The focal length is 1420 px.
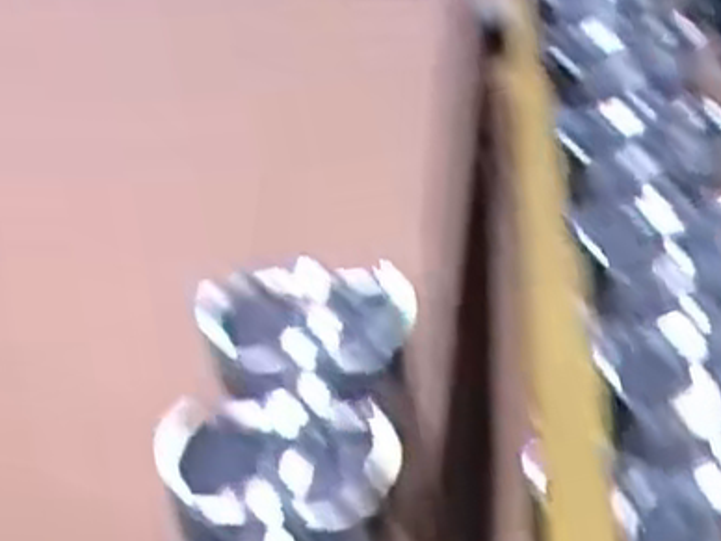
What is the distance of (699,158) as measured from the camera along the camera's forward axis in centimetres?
70.3

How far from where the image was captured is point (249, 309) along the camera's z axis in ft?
1.881

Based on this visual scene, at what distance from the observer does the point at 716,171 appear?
0.694 m

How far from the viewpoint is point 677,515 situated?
0.487 metres

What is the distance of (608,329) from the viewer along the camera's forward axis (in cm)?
58.1

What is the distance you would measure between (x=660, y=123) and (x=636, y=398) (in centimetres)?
21.2

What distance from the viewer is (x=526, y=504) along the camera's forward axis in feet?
1.970

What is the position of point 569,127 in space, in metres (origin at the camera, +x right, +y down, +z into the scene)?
(0.101, -0.069, 0.682)

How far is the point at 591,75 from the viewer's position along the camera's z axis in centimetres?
75.1

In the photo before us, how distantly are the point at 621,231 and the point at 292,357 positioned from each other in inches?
6.59

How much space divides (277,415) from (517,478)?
13.1cm

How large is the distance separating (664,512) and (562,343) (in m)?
0.221

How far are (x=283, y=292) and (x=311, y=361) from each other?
0.050 m

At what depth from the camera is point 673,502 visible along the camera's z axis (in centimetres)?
49.0

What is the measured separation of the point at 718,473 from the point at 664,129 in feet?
0.867

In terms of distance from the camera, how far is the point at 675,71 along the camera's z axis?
0.778 metres

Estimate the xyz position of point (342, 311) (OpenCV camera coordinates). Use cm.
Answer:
(-0.7, 1.7, 60.1)

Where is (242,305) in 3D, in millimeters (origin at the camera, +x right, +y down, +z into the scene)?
(-47, 14, 572)
